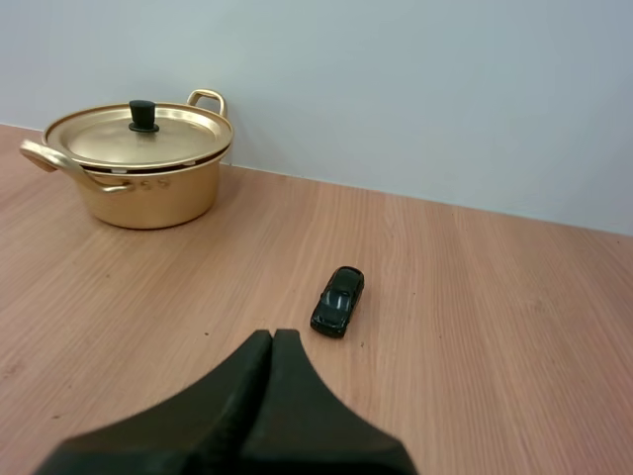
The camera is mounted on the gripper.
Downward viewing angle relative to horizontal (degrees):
35
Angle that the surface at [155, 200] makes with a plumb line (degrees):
13
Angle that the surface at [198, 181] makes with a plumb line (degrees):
7
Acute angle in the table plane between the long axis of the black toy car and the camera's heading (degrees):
17
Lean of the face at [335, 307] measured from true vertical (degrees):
77
